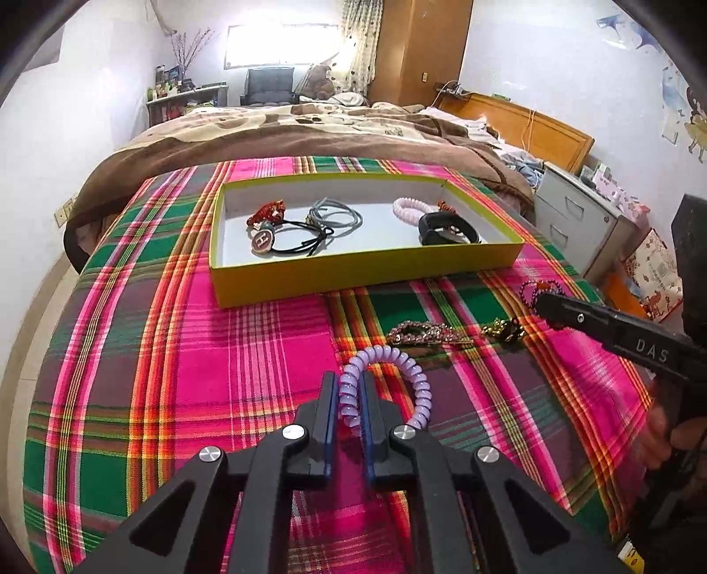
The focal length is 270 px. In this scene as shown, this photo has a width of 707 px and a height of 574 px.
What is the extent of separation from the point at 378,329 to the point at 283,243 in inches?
4.44

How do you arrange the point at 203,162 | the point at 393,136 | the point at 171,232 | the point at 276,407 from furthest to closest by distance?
the point at 393,136
the point at 203,162
the point at 171,232
the point at 276,407

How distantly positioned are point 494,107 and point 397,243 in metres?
1.987

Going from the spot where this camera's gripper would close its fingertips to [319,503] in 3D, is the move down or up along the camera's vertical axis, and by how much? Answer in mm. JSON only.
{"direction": "down", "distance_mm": 52}

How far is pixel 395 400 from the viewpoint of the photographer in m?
0.140

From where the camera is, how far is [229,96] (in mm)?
1898

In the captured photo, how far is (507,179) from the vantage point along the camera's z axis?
0.831 m

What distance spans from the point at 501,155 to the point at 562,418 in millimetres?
1379

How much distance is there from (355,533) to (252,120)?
3.865 ft

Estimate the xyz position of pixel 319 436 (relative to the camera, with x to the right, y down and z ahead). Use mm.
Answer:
(-9, 39, 76)

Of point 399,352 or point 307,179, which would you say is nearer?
point 399,352

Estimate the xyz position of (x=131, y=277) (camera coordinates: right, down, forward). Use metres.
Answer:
(-0.184, -0.026, 0.173)

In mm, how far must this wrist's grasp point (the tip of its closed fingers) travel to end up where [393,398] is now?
29

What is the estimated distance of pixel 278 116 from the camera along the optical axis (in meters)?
0.916

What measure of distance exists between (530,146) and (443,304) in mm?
1681

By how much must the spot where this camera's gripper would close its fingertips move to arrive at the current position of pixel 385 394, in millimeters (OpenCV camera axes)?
(19, 12, 12)

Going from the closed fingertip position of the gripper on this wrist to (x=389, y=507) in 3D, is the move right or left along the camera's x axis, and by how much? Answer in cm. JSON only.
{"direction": "right", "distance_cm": 1.8}

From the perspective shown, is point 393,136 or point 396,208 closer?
point 396,208

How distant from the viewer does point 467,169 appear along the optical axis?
2.609 feet

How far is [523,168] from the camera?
0.967 meters

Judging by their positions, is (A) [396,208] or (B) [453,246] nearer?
(B) [453,246]

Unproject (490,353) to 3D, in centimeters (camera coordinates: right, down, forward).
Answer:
(9.8, 3.1, 17.1)

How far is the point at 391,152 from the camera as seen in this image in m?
0.739

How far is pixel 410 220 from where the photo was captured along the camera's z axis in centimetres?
27.1

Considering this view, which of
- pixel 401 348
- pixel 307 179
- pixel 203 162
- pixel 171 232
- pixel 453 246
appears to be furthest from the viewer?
pixel 203 162

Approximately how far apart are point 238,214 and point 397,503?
0.276 metres

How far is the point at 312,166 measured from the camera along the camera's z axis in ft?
1.228
